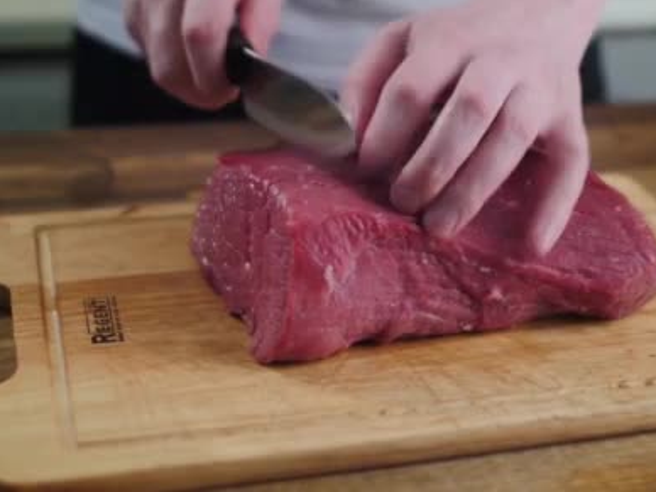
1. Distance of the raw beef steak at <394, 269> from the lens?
Approx. 823 millimeters.
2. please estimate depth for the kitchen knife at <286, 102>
Approx. 827 millimeters.
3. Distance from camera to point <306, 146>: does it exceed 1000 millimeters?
Nope.
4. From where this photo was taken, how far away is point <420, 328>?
Approx. 822 millimeters.
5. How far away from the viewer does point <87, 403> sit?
Approx. 755 millimeters.
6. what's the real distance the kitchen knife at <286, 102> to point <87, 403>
Approx. 171 millimeters.
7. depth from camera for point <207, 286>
Approx. 854 millimeters.
